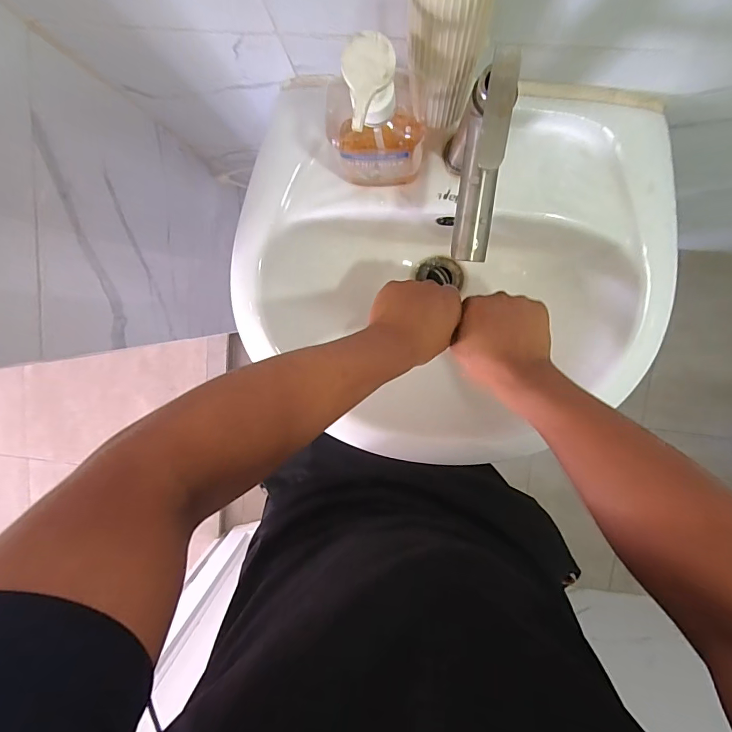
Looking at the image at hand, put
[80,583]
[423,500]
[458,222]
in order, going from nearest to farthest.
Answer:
[80,583] < [458,222] < [423,500]

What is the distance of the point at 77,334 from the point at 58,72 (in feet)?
0.858

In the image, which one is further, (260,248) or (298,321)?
(298,321)

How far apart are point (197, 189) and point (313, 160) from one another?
33.6 cm

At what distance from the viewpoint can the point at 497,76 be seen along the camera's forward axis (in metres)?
0.269

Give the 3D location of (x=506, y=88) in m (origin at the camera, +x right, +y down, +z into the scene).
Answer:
(0.089, -0.177, 0.270)

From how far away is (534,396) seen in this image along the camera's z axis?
0.380 meters

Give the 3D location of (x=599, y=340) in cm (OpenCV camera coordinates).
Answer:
(27.3, -3.0, 49.8)

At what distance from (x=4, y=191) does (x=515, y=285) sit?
577 millimetres

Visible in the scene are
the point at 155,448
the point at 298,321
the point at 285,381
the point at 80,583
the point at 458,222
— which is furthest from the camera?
the point at 298,321

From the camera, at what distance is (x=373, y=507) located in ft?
1.533

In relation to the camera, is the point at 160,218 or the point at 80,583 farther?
the point at 160,218

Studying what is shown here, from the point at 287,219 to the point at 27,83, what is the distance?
25.6 cm

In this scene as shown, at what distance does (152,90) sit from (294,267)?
26.1 centimetres

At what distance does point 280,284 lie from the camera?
0.504 metres

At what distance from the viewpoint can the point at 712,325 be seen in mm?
1208

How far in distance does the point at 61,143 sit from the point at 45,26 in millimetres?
96

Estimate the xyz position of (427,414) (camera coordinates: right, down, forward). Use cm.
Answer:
(8.4, 6.5, 57.2)

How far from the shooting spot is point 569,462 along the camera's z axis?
35.1 centimetres

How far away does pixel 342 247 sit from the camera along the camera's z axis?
0.527 metres

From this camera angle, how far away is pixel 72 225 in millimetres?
454

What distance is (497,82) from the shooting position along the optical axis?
0.884 ft

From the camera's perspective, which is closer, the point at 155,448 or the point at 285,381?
the point at 155,448
